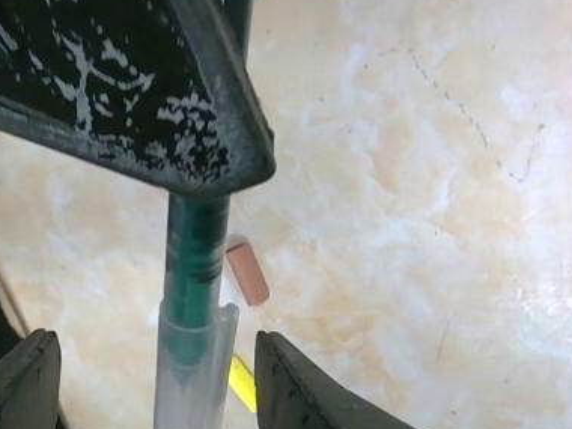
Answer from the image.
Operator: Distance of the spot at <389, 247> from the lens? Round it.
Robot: 0.30 m
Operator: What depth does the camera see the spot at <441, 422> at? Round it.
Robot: 0.32 m
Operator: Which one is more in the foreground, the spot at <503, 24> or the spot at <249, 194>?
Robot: The spot at <503, 24>
